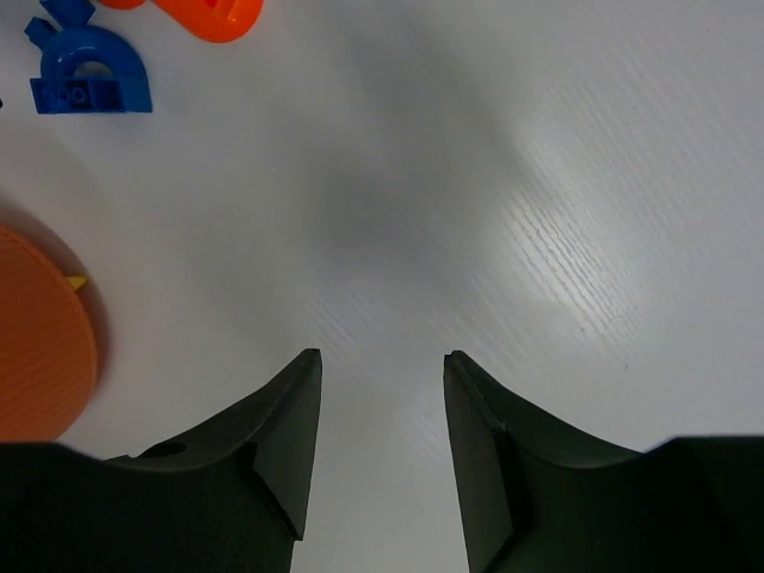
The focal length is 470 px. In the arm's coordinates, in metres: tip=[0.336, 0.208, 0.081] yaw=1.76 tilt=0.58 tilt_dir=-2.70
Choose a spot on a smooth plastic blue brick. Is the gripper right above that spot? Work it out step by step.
Smooth plastic blue brick: pixel (62, 92)
Where the gripper would land: (414, 278)
Offset right in the image ≈ -0.166 m
Offset up in the image ≈ 0.091 m
Image right, in the arm's axes = (cos(yaw), sin(yaw)) = (cos(1.76), sin(1.76)) = (-0.188, 0.982)
Image up, in the arm's axes = (-sin(yaw), cos(yaw)) = (-0.982, -0.188)
Move = offset right × image right + offset up × image up = -0.166 × (-0.188, 0.982) + 0.091 × (-0.982, -0.188) = (-0.058, -0.180) m
Goal = tip + move = (0.336, 0.208) + (-0.058, -0.180) = (0.278, 0.028) m
Distance to move = √((-0.058)² + (-0.180)²) = 0.189 m
Lined up (within 0.02 m)? 0.189 ≥ 0.02, so no
